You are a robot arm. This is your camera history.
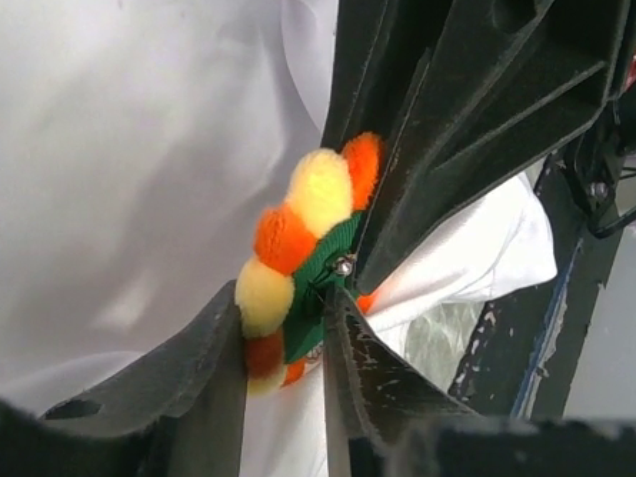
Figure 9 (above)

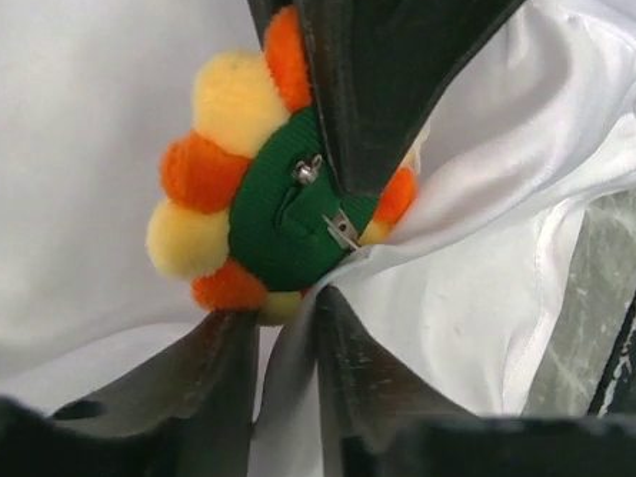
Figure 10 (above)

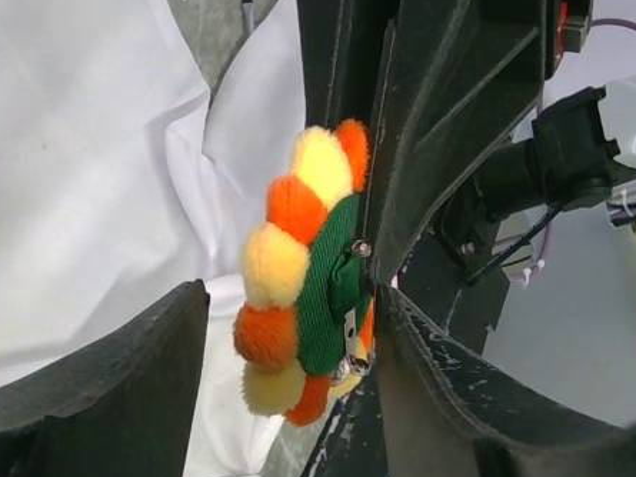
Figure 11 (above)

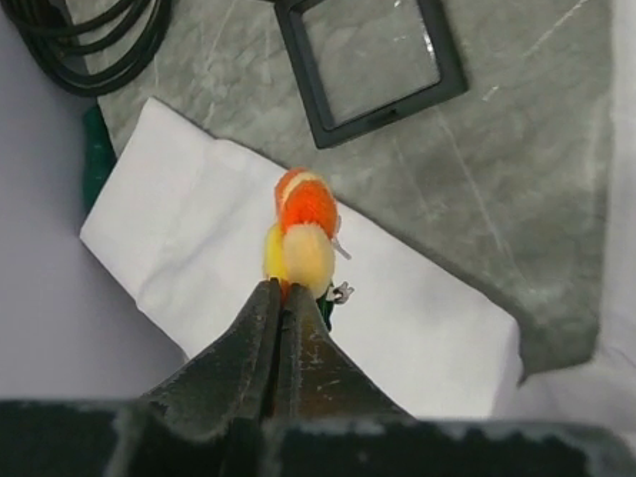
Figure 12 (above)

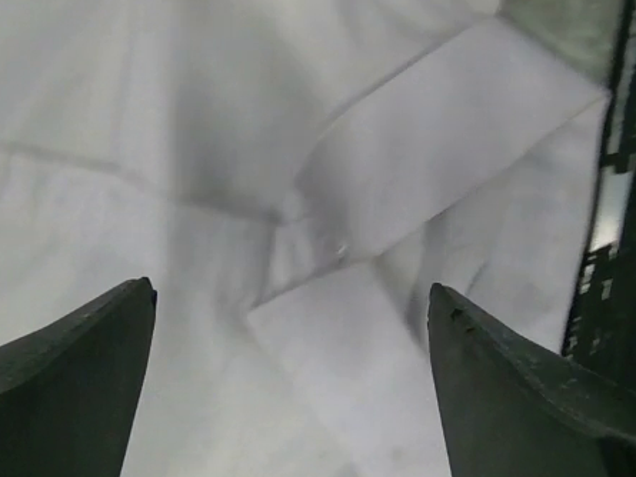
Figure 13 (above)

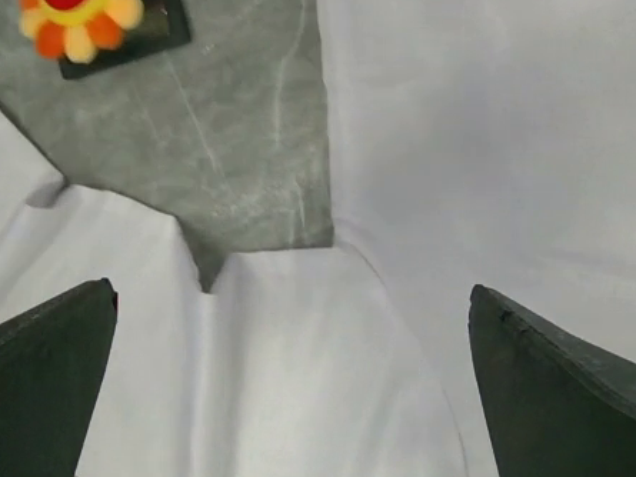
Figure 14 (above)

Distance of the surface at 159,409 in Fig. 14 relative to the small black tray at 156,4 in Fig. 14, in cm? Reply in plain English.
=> As the crow flies, the small black tray at 156,4 in Fig. 14 to the surface at 159,409 in Fig. 14 is 21.2 cm.
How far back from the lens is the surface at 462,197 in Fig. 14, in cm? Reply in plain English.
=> The camera depth at the surface at 462,197 in Fig. 14 is 30.0 cm.
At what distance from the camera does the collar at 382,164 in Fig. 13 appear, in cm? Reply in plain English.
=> The camera sees the collar at 382,164 in Fig. 13 at a depth of 21.4 cm.
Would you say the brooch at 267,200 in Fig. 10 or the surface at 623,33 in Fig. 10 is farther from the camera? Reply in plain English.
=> Between the brooch at 267,200 in Fig. 10 and the surface at 623,33 in Fig. 10, the greater distance from the camera belongs to the surface at 623,33 in Fig. 10.
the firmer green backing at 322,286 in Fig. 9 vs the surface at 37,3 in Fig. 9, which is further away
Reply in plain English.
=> When the firmer green backing at 322,286 in Fig. 9 and the surface at 37,3 in Fig. 9 are compared by camera distance, the farther is the surface at 37,3 in Fig. 9.
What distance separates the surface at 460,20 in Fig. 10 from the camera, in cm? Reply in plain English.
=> The surface at 460,20 in Fig. 10 is at a depth of 10.6 cm.
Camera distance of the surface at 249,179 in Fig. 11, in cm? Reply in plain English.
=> The surface at 249,179 in Fig. 11 appears at a camera distance of 36.8 cm.
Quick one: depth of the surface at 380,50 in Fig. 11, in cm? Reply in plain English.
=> The camera sees the surface at 380,50 in Fig. 11 at a depth of 14.2 cm.
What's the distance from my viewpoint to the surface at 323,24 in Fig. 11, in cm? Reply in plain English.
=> Looking through the camera, the surface at 323,24 in Fig. 11 is about 14.1 cm away.
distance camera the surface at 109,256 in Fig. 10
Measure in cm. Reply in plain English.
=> The surface at 109,256 in Fig. 10 lies at roughly 17.6 cm from the camera.
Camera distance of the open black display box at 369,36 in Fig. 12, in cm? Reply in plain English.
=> The z-distance from the camera to the open black display box at 369,36 in Fig. 12 is 25.8 cm.
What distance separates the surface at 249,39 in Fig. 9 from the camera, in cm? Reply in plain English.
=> The distance between the lens and the surface at 249,39 in Fig. 9 is 22.2 cm.
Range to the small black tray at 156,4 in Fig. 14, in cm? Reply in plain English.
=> The depth of the small black tray at 156,4 in Fig. 14 is 30.5 cm.
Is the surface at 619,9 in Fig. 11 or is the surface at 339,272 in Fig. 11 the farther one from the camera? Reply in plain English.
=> Looking at the surface at 619,9 in Fig. 11 and the surface at 339,272 in Fig. 11, the one further back is the surface at 619,9 in Fig. 11.
